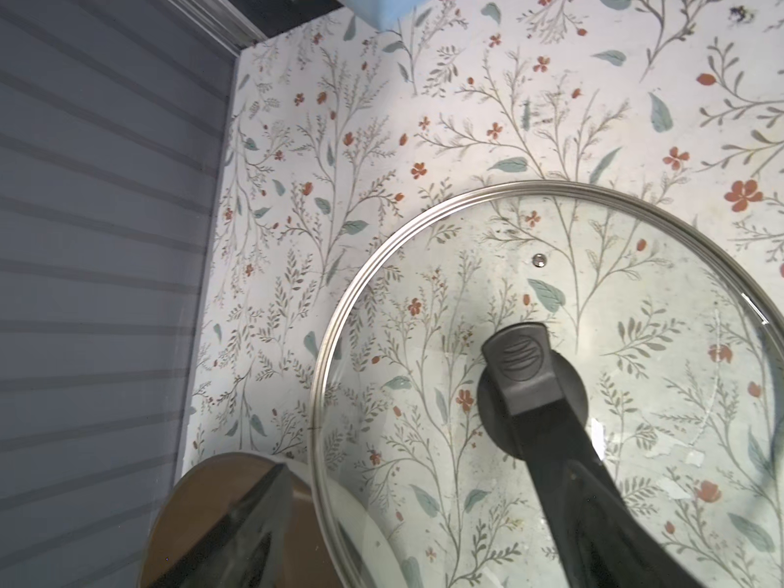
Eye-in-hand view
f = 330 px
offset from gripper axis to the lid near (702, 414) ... 178 millimeters right, then 74 millimeters down.
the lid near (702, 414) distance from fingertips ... 215 millimeters.
